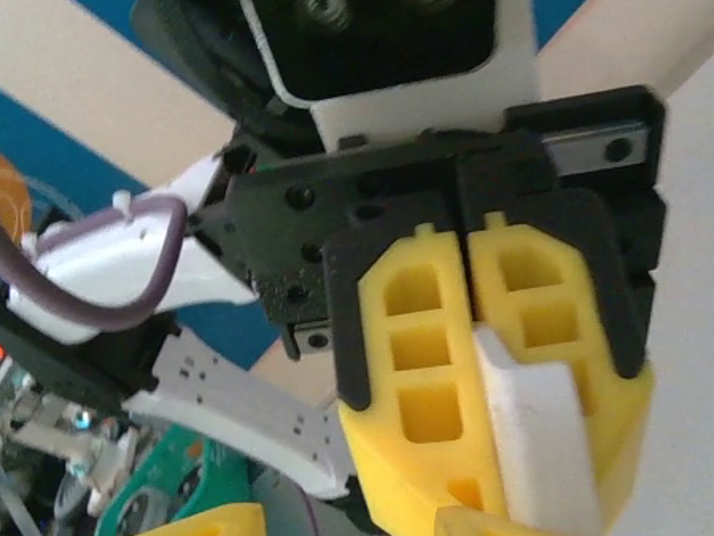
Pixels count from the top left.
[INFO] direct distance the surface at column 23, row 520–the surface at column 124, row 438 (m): 2.686
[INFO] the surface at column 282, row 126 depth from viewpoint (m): 0.232
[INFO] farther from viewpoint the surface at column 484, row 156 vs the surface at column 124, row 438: surface at column 124, row 438
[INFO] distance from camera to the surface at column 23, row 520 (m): 3.414
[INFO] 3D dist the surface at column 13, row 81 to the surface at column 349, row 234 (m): 0.665
